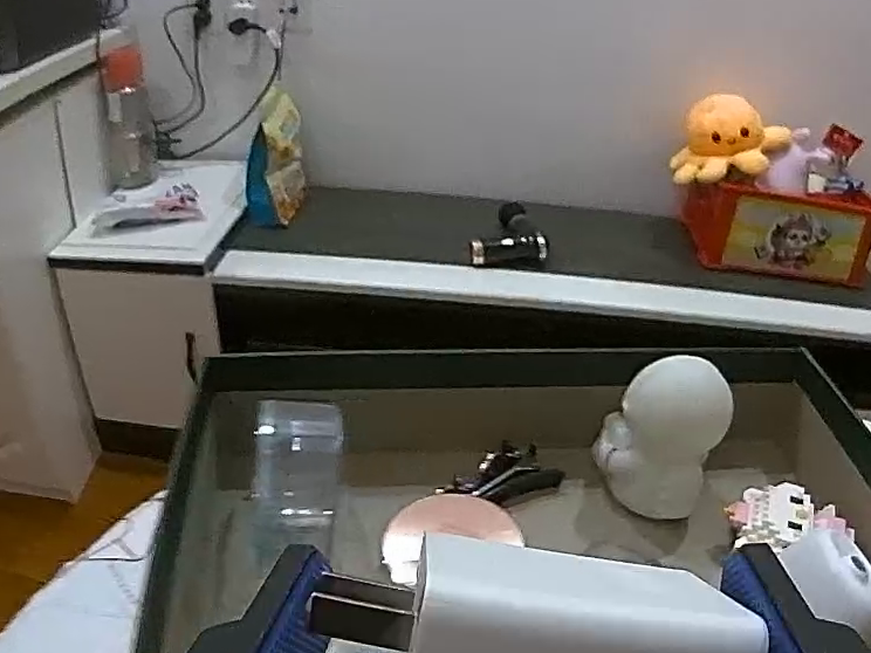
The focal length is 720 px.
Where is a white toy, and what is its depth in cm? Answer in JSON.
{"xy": [652, 446], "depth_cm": 28.9}
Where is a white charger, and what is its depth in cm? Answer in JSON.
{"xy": [528, 647], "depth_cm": 8.9}
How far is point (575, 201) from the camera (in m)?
1.363
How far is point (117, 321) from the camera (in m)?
1.055
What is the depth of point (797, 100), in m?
1.245
